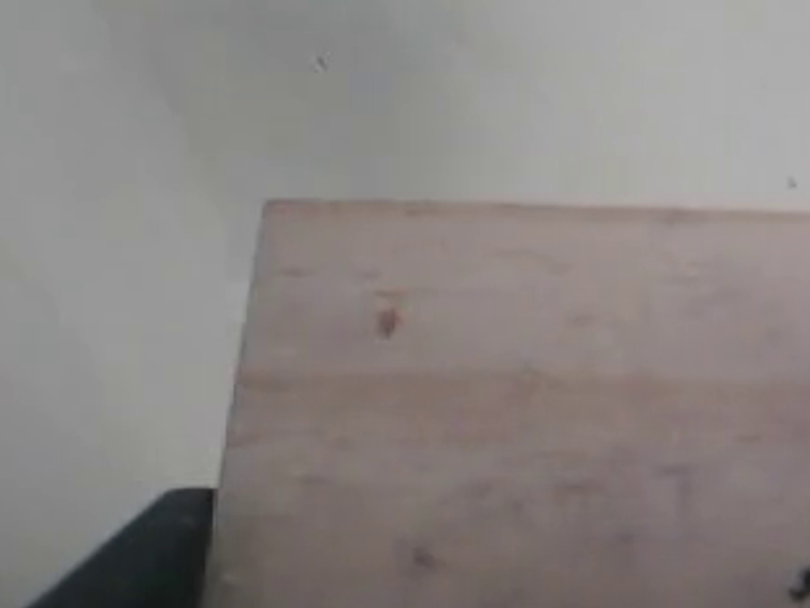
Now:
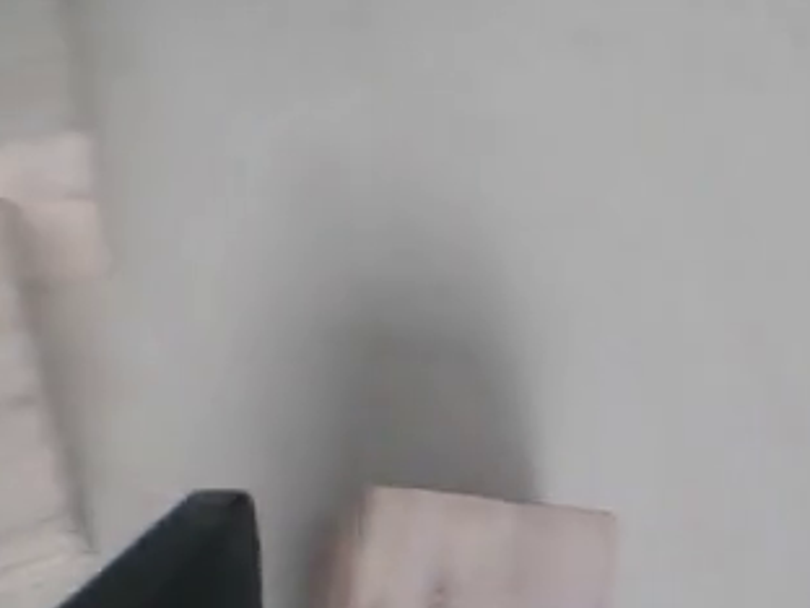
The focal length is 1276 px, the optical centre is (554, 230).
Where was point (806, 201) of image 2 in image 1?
out of view
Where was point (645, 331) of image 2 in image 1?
out of view
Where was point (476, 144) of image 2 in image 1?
out of view
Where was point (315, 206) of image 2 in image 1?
out of view
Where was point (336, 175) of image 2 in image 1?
out of view
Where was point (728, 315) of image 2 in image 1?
out of view
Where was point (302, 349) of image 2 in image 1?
out of view
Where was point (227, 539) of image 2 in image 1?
on the gripper
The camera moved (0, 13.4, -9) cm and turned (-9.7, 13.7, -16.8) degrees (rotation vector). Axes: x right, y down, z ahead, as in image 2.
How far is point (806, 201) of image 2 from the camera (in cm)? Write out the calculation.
Same point in image 1: out of view, so can't triangulate
Depth by eye ≈ 33.8 cm
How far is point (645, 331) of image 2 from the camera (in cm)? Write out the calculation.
Same point in image 1: out of view, so can't triangulate
Depth by eye ≈ 31.4 cm
